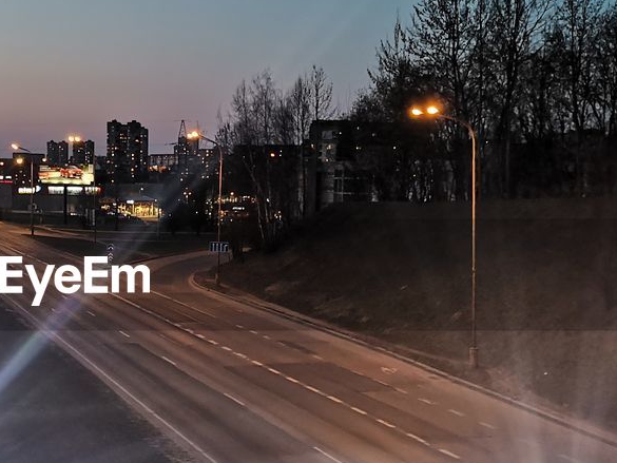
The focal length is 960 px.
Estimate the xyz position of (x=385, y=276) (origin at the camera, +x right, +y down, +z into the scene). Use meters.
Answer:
(3.53, 2.17, 46.44)

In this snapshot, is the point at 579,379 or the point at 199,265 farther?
the point at 199,265

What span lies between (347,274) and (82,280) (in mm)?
18093

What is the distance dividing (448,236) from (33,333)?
70.2 feet

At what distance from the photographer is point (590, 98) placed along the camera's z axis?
6391 cm

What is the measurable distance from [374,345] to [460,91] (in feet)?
85.9

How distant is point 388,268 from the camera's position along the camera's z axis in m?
47.5

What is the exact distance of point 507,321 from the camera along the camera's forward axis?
3523 centimetres

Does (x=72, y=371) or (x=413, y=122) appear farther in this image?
(x=413, y=122)

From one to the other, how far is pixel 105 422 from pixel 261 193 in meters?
52.6

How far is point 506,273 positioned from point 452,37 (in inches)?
932

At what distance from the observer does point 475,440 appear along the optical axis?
72.9 ft

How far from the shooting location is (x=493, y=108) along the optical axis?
60889 mm

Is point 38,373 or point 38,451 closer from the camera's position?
point 38,451

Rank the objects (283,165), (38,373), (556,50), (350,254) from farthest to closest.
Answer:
(283,165) → (556,50) → (350,254) → (38,373)

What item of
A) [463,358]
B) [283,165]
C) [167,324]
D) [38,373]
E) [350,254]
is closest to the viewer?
[38,373]

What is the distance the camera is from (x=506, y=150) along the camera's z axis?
2304 inches

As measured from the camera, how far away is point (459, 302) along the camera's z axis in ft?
128

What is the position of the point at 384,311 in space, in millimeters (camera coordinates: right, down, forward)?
(3140, 3436, 41732)

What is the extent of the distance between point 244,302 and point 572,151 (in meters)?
22.1

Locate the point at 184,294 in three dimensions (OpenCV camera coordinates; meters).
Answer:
(-6.95, 3.54, 53.24)

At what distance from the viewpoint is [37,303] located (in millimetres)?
45678

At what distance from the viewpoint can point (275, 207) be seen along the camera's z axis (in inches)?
3007
